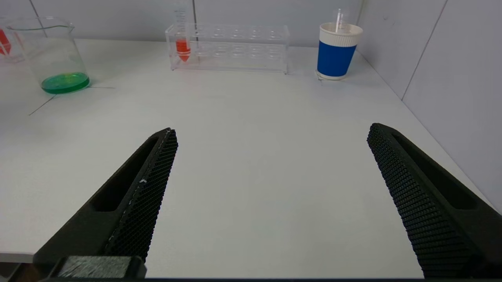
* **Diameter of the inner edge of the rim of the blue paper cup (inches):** 2.5
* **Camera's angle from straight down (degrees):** 52
